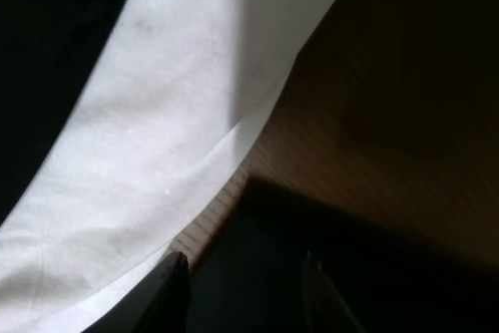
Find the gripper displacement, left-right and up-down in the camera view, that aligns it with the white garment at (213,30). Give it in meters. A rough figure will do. Needs 0.01 m left and 0.06 m up to point at the white garment at (213,30).
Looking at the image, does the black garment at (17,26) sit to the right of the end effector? no
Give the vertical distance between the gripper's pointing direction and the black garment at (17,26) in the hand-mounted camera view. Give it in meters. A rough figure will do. Should be 0.06 m up.
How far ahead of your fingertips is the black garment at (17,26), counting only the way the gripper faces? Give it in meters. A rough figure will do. Estimated 0.04 m.
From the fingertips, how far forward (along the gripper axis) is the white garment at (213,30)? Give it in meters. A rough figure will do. Estimated 0.05 m.
